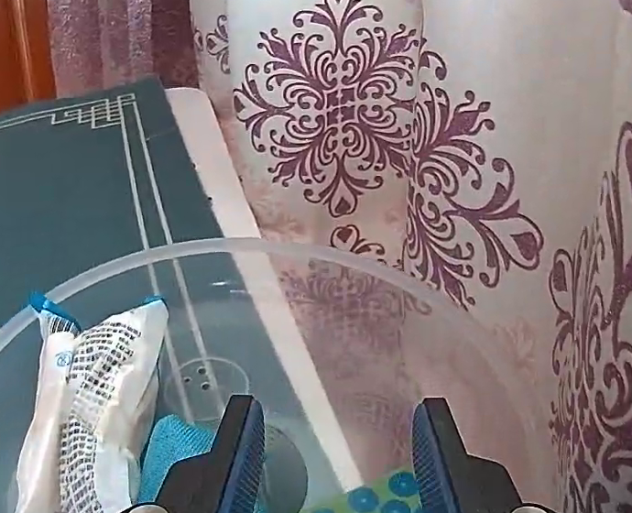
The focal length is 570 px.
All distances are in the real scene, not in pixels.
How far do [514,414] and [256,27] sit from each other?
234 mm

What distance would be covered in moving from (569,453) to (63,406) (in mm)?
162

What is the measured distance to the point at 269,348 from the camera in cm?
25.7

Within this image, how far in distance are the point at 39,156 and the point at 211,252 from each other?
0.256m

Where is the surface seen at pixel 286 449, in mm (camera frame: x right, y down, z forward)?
(-12, 76, 215)

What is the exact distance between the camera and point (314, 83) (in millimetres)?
303

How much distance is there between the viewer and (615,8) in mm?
124

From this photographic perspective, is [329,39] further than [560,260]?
Yes

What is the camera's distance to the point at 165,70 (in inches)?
22.16

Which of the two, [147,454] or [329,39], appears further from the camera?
[329,39]

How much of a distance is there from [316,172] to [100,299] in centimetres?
15.1

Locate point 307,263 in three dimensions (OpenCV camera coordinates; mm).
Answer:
(-4, 3, 264)

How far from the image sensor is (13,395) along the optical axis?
20.7 centimetres

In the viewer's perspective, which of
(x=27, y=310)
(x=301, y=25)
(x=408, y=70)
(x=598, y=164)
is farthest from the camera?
(x=408, y=70)

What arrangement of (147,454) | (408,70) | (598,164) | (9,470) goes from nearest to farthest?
(598,164) < (147,454) < (9,470) < (408,70)

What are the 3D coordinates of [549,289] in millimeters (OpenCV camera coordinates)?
(81, 11, 185)

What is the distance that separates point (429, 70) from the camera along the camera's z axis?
199mm

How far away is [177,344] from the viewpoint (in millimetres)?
254

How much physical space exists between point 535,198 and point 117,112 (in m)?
0.428

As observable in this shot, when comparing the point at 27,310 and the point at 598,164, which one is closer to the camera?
the point at 598,164

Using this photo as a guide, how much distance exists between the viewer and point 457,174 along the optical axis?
0.207 m

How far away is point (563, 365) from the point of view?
16.8 cm

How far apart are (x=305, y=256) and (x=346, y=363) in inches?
2.08
